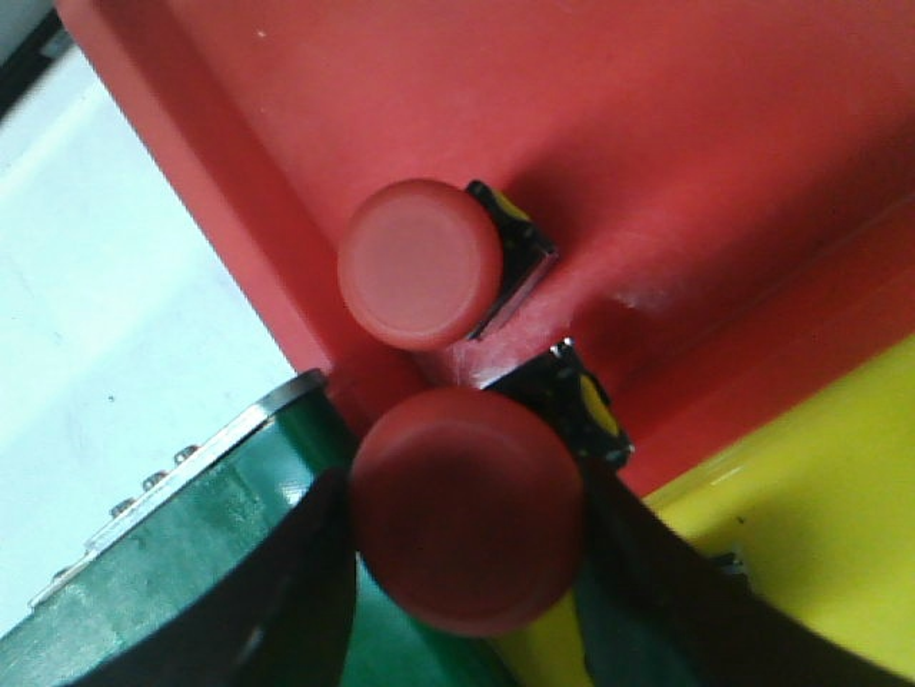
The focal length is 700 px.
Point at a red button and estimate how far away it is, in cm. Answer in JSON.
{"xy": [421, 251], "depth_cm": 15.6}
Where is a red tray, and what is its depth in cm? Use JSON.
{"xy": [709, 153], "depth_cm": 20.8}
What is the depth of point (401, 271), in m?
0.158
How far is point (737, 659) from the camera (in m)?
0.063
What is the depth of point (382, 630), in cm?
17.5
